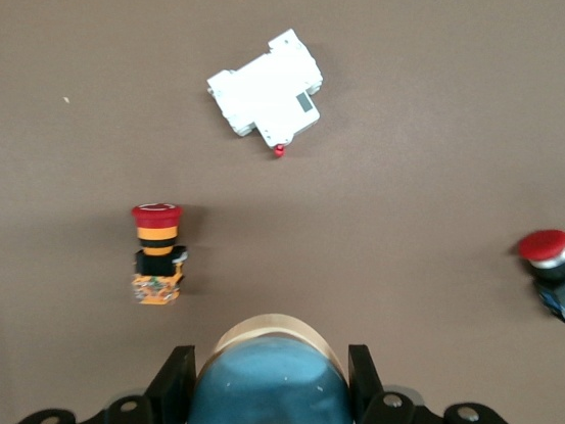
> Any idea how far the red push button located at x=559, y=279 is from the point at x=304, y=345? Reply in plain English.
The distance from the red push button located at x=559, y=279 to the point at x=304, y=345 is 281 mm.
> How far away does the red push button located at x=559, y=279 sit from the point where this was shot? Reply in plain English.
As far as I can tell, the red push button located at x=559, y=279 is 315 mm from the camera.
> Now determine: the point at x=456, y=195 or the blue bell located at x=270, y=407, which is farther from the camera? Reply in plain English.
Out of the point at x=456, y=195 and the blue bell located at x=270, y=407, the one further from the camera is the point at x=456, y=195.
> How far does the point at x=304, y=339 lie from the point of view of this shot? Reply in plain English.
The z-distance from the camera to the point at x=304, y=339 is 146 mm.
